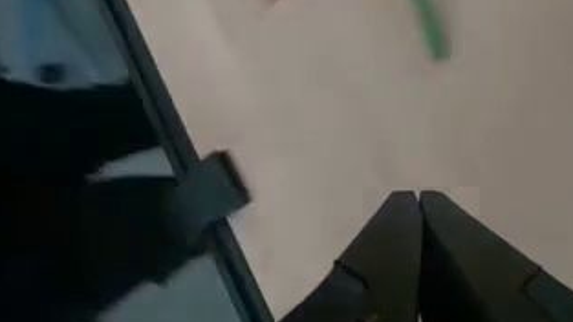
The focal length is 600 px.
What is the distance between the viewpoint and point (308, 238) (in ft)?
0.806

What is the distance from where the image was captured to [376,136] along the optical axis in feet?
0.699

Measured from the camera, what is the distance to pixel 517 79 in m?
0.172

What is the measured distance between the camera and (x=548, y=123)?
169 mm

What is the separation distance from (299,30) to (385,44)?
3.8 cm

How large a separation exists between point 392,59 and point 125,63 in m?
0.146

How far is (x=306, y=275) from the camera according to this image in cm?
24.6

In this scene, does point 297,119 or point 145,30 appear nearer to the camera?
point 297,119

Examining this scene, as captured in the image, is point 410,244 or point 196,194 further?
point 196,194

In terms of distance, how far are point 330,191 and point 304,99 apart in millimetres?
37

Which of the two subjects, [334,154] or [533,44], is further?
[334,154]

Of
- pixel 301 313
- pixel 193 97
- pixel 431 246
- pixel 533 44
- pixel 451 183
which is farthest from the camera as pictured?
pixel 193 97

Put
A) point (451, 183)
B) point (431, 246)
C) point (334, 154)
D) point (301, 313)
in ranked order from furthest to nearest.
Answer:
point (334, 154), point (451, 183), point (431, 246), point (301, 313)

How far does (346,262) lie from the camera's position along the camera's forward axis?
0.075 metres

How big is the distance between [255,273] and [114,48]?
0.128m

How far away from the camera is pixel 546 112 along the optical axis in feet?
0.553

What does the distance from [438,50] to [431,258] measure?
11.8 cm

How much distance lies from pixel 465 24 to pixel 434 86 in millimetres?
23

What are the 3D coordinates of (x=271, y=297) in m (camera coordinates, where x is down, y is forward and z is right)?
(0.058, 0.263, -0.005)

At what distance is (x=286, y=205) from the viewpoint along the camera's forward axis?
0.822 ft

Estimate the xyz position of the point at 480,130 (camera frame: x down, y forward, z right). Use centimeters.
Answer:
(-0.9, 18.4, 6.3)

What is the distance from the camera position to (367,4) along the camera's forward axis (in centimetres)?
20.1

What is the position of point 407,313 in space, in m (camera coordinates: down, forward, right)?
(0.016, 0.062, 0.013)
